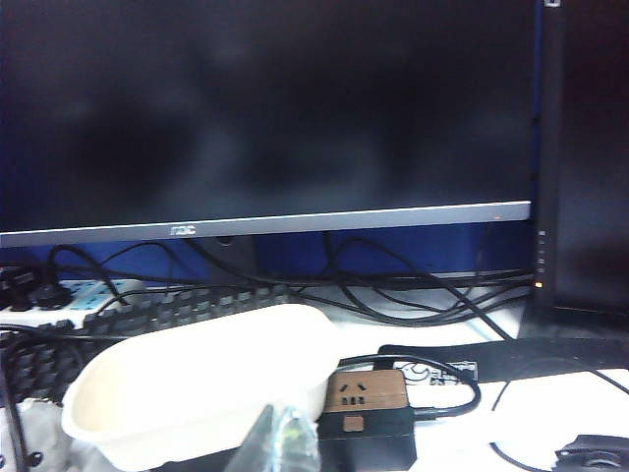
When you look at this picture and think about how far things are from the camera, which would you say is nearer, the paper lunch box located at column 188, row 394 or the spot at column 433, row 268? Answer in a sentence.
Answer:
The paper lunch box located at column 188, row 394 is in front.
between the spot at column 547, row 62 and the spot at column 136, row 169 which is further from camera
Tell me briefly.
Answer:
Farther: the spot at column 136, row 169
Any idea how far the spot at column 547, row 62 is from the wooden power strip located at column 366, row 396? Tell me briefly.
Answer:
Roughly 285 millimeters.
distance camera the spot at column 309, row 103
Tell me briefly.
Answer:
370 millimeters, roughly.
